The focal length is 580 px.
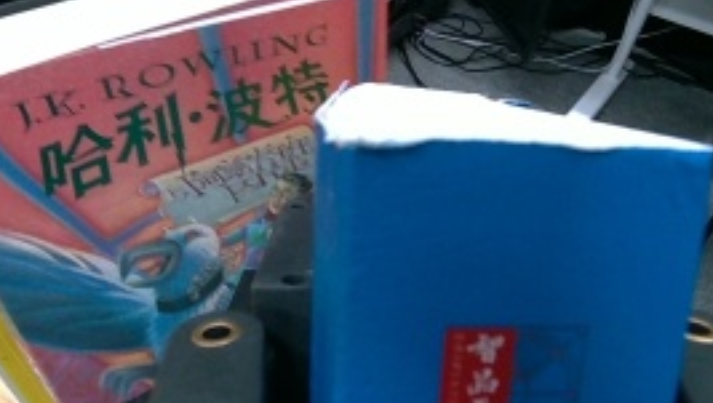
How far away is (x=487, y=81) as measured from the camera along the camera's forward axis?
69.71 inches

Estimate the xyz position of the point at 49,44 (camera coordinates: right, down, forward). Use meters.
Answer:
(-0.111, -0.057, 0.212)

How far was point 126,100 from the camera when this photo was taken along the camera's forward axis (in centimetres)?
19.9

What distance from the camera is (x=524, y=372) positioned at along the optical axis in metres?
0.059

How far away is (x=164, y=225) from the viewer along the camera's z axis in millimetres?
229

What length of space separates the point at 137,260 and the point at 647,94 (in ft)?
6.229

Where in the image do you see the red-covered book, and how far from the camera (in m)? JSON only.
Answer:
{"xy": [140, 193], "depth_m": 0.217}

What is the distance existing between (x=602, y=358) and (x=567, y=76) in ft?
6.338

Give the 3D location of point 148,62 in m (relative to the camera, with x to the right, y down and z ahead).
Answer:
(-0.070, -0.047, 0.197)

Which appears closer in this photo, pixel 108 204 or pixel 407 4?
pixel 108 204

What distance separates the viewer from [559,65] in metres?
1.865

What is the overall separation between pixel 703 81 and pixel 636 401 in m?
2.125

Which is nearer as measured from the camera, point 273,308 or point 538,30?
point 273,308

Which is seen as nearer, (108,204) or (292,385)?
(292,385)

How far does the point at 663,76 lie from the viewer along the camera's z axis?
188.0cm

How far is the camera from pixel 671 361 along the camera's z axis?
0.195ft

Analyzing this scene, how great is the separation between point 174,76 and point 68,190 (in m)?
0.053

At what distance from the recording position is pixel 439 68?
180.1 cm
